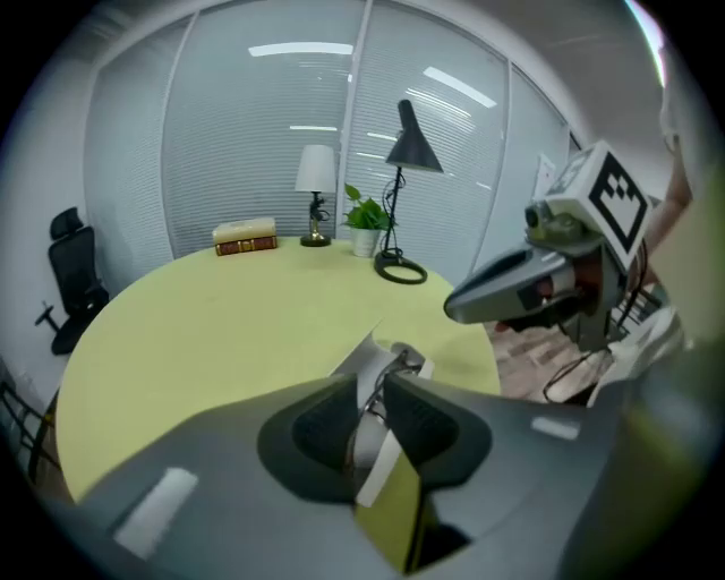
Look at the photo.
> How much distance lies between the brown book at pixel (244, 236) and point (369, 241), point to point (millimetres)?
429
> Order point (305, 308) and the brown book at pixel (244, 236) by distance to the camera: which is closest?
point (305, 308)
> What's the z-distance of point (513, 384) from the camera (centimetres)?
82.9
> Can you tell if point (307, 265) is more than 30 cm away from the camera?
Yep
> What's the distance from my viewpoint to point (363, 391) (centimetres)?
15.9
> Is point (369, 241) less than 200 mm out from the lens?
Nope
